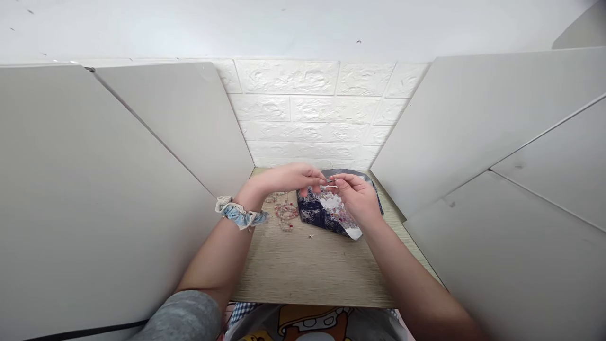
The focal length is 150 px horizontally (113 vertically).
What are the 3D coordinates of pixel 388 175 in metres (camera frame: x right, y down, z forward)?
(0.231, 0.014, 0.401)

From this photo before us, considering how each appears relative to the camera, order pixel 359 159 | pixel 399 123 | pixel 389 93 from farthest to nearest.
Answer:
pixel 359 159 > pixel 399 123 > pixel 389 93

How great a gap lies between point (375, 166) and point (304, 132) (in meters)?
0.255

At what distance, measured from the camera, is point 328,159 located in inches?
19.07

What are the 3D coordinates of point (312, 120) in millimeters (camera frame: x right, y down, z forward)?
(29, -167, 371)

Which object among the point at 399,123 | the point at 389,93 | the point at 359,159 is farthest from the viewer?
the point at 359,159

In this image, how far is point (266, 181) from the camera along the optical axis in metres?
0.197

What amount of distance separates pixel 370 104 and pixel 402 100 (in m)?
0.066

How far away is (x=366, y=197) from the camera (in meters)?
0.233

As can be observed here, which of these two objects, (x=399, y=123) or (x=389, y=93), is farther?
(x=399, y=123)

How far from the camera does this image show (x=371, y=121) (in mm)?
370

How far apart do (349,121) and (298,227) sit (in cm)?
35.2

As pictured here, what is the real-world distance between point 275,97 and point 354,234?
16.32 inches

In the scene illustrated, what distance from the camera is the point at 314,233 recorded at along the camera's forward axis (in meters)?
0.325

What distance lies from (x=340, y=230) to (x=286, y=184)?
7.73 inches

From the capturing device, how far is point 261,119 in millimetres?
374

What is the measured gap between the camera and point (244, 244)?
212 mm

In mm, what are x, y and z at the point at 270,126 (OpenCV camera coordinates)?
(-79, -154, 390)

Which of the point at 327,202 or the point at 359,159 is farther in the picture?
the point at 359,159

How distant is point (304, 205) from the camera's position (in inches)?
14.00

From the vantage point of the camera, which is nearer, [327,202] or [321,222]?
[321,222]

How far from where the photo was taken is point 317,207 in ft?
1.097

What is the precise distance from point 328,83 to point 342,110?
0.251 feet
